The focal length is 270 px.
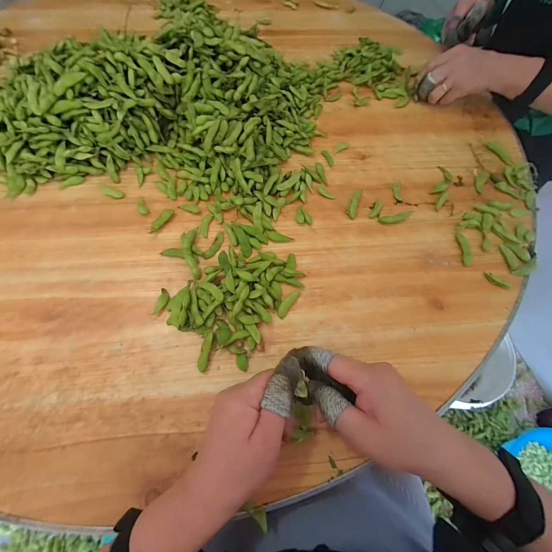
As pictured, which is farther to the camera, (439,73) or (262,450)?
(439,73)

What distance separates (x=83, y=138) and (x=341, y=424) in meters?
0.502

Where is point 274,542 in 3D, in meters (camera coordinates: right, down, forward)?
(-0.002, 0.260, 0.264)

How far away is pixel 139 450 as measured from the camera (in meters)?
0.275

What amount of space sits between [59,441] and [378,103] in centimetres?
70.7

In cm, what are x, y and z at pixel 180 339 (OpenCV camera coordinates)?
(-11.4, 7.6, 32.4)

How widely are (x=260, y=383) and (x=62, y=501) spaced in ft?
0.746

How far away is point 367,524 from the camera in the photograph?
0.288 metres

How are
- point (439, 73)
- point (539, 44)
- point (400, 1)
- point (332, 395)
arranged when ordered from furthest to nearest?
point (400, 1) → point (539, 44) → point (439, 73) → point (332, 395)

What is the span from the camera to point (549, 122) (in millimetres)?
615

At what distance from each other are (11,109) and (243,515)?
595mm

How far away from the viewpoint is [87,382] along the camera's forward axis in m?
0.300

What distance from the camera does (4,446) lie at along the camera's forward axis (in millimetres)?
272

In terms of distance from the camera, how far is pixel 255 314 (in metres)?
0.328

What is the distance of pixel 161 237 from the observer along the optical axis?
1.249 feet

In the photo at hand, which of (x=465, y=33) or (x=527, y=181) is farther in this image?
(x=465, y=33)

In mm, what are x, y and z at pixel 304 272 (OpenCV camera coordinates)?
(39, -4, 366)

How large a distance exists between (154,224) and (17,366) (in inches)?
8.82

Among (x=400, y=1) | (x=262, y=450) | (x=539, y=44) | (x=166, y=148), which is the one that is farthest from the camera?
(x=400, y=1)

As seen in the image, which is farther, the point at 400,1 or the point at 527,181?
the point at 400,1

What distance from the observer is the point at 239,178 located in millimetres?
398

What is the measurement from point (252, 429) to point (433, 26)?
1101mm

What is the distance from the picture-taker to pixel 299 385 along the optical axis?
0.248m
